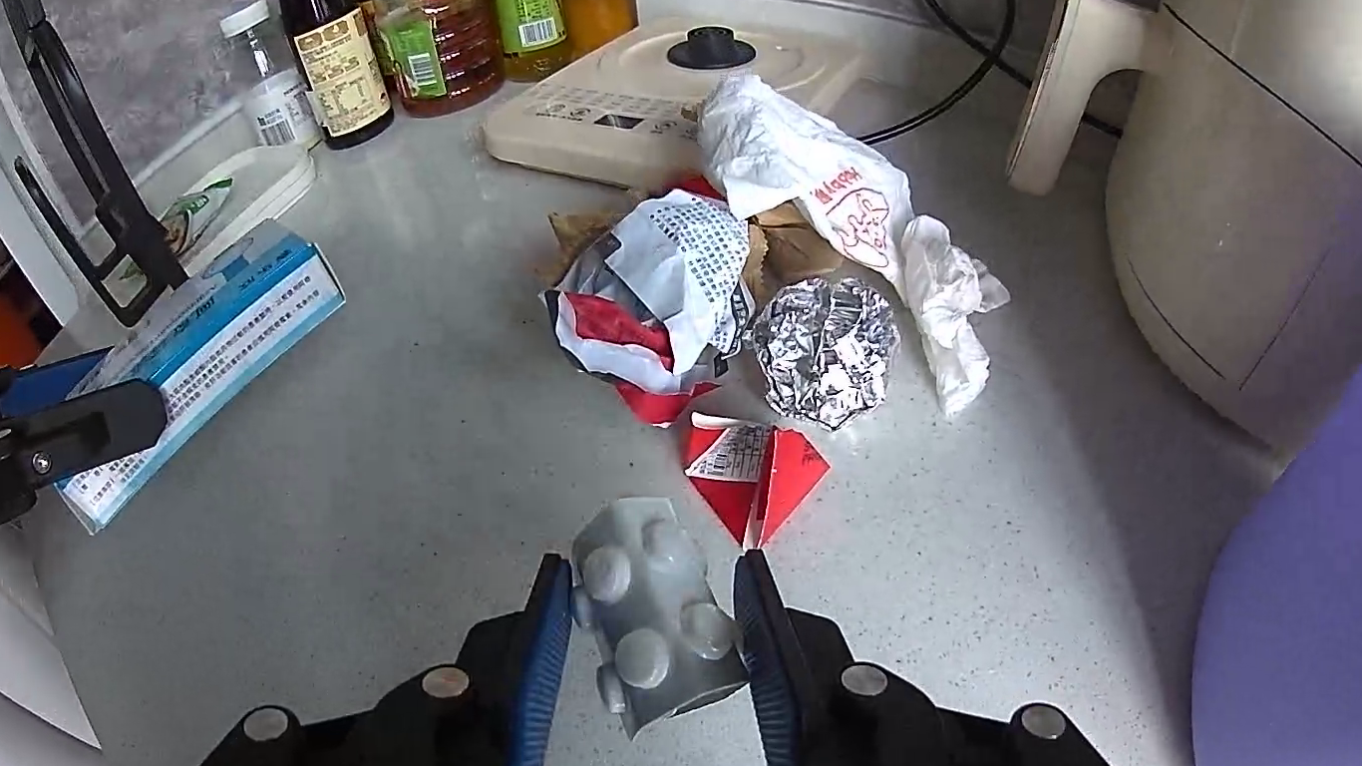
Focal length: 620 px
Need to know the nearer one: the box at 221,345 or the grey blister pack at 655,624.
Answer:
The grey blister pack.
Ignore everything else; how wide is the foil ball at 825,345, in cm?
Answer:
About 4.5 cm.
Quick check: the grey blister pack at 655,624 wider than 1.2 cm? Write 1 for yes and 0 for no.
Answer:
1
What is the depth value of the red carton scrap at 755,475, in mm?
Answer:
About 189 mm.
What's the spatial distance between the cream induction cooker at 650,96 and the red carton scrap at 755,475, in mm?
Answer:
About 235 mm.
